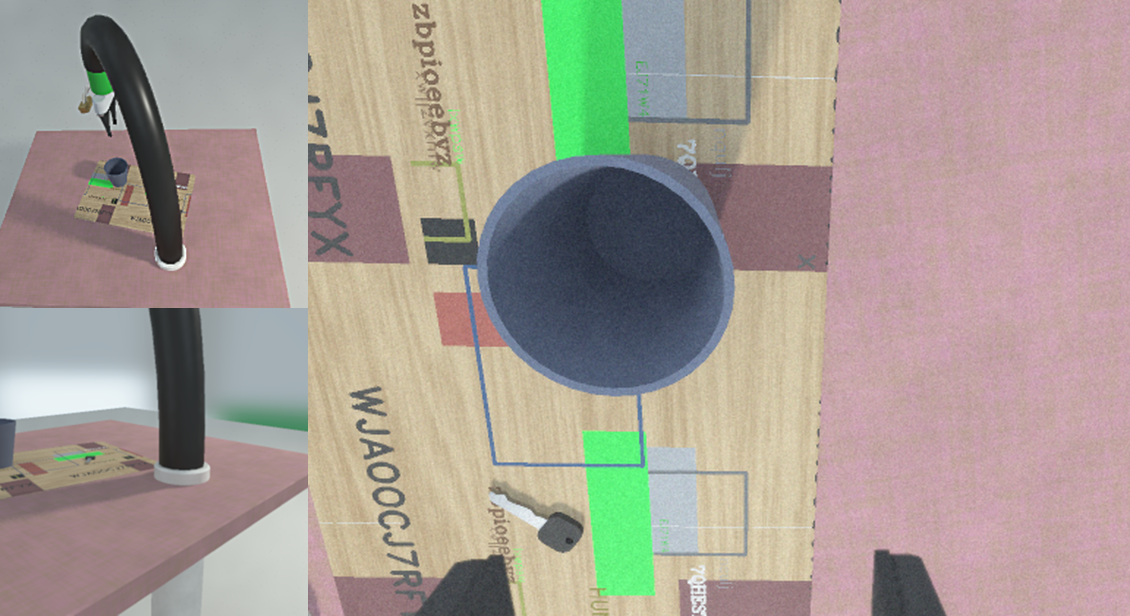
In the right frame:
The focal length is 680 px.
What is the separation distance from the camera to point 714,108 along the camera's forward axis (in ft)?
0.864

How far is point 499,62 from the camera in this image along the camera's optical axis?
0.866ft

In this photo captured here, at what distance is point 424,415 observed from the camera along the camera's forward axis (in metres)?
0.324

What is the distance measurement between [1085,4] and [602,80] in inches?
7.18

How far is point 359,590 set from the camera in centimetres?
36.6

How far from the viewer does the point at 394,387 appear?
320 mm

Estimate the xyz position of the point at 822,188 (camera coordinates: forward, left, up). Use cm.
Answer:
(27.1, -4.2, 4.9)

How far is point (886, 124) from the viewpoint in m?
0.260

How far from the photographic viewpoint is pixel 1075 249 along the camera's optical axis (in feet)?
0.892

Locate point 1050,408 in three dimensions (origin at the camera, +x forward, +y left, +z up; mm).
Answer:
(300, -153, -46)

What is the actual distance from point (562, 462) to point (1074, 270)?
0.246 m

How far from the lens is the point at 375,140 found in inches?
10.98

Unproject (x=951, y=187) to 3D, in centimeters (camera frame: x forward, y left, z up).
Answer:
(26.7, -9.4, 4.9)

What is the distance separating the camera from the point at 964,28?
9.64 inches
